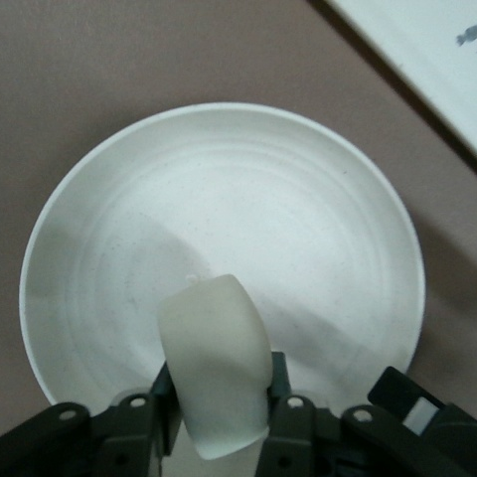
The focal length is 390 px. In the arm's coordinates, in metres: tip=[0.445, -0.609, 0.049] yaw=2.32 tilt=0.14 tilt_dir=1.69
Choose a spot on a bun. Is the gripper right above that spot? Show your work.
Bun: pixel (216, 373)
Spot straight below the gripper: (226, 388)
Error right in the image ≈ -0.004 m
Error up in the image ≈ 0.023 m
Image right, in the arm's axes = (cos(yaw), sin(yaw)) = (cos(2.32), sin(2.32)) = (-0.681, 0.732)
Image up, in the arm's axes = (-sin(yaw), cos(yaw)) = (-0.732, -0.681)
Move = error right × image right + error up × image up = -0.004 × (-0.681, 0.732) + 0.023 × (-0.732, -0.681) = (-0.014, -0.019) m
Goal = tip + move = (0.445, -0.609) + (-0.014, -0.019) = (0.431, -0.628) m
Length of the move = √((-0.014)² + (-0.019)²) = 0.024 m
Lined up (within 0.02 m)? 0.024 ≥ 0.02, so no
